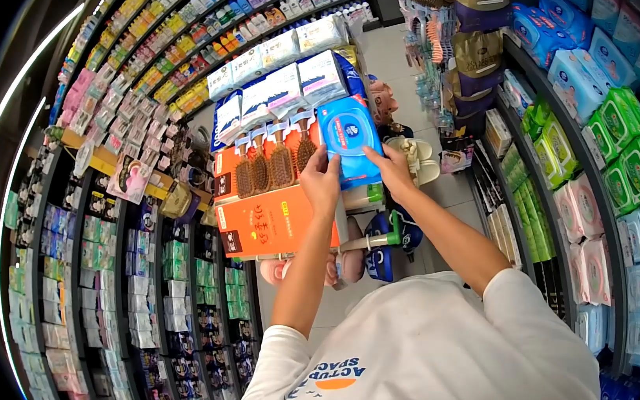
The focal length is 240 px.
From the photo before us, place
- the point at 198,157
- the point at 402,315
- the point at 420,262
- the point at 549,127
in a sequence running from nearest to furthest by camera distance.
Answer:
the point at 402,315, the point at 549,127, the point at 420,262, the point at 198,157

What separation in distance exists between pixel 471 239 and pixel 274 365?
13.63 inches

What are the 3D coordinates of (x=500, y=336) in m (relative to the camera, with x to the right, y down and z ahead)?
(0.192, 0.149, 0.173)

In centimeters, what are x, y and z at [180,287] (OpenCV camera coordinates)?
(-82.2, 49.4, 116.8)

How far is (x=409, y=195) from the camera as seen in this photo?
1.294 ft

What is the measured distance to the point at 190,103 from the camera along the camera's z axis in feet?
9.604

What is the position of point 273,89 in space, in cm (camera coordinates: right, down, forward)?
(-12.5, -28.8, 58.0)

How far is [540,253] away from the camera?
62.2cm

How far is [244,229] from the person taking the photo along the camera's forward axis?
0.645m

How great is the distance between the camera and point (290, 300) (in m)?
0.380

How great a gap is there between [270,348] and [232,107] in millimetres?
636

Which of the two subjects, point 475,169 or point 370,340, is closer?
point 370,340

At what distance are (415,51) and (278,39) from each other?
26.51 inches

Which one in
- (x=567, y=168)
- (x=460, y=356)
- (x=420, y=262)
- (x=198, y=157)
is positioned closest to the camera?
(x=460, y=356)

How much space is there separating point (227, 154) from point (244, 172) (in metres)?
0.126

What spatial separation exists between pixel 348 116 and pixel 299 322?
40.9 cm

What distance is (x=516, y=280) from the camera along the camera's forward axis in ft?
0.773

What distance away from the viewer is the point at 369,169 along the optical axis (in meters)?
0.451

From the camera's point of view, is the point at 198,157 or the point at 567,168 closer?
the point at 567,168

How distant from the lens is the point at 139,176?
972 millimetres

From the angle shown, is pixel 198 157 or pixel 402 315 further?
pixel 198 157

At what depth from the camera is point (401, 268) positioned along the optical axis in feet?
4.343

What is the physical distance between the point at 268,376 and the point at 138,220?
1292 mm
